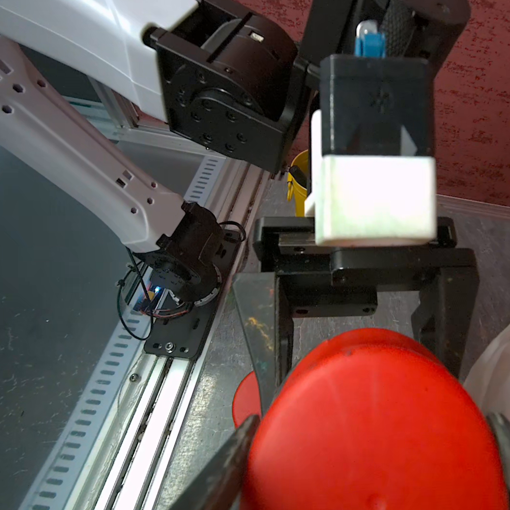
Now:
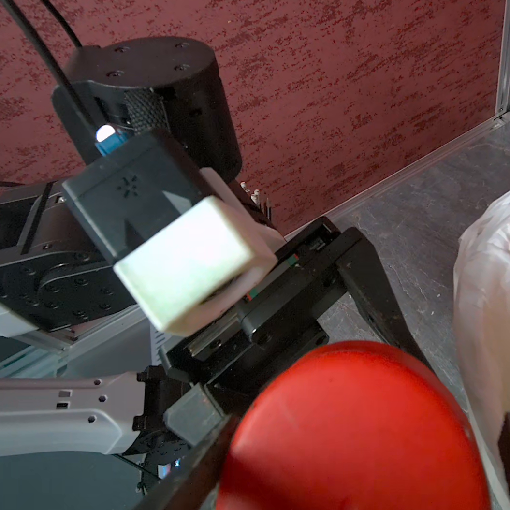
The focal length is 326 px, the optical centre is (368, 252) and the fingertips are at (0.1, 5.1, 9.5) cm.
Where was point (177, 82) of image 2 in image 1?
[434, 21]
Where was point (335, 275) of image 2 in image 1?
[429, 276]
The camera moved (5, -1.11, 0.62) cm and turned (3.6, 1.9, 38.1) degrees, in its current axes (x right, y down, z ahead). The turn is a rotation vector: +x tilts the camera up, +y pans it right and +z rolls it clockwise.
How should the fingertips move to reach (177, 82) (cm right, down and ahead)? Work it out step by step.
Match in image 1: (434, 21)
Lens distortion: small, but non-square pixels can throw off triangulation
Depth ≈ 14.0 cm
Right of the camera ≈ -8.2 cm
Down from the camera ≈ -6.8 cm
Offset = (right, down, depth) − fingertips = (-8.2, -6.8, 14.0) − (0.1, 5.1, 9.5) = (-8.3, -11.9, 4.5) cm
Would closing now pinch that exact spot? no
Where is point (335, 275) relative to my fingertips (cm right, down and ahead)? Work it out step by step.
Match in image 1: (429, 276)
Lens distortion: small
With the camera's turn undone = (429, 276) rotated by (-3.6, -1.9, -38.1) degrees = (427, 256)
Disparity in x = 427 − 335 = 92 px
Pixels from centre = 427 − 368 = 59 px
Depth = (focal length × move right − pixels from centre × move ahead) ÷ disparity = (326 × 5 − 59 × 0.62) ÷ 92 = (1630 − 36.58) ÷ 92 = 1593.42 ÷ 92 = 17.3 cm
Right of the camera = (x − centre x) × depth ÷ focal length = (335 − 368) × 17.3 ÷ 326 = -1.8 cm
Down from the camera = (y − centre y) × depth ÷ focal length = (275 − 252) × 17.3 ÷ 326 = 1.2 cm
Offset = (right, down, depth) − fingertips = (-1.8, 1.2, 17.3) − (0.1, 5.1, 9.5) = (-1.9, -3.9, 7.8) cm
Would closing now pinch that exact spot? no
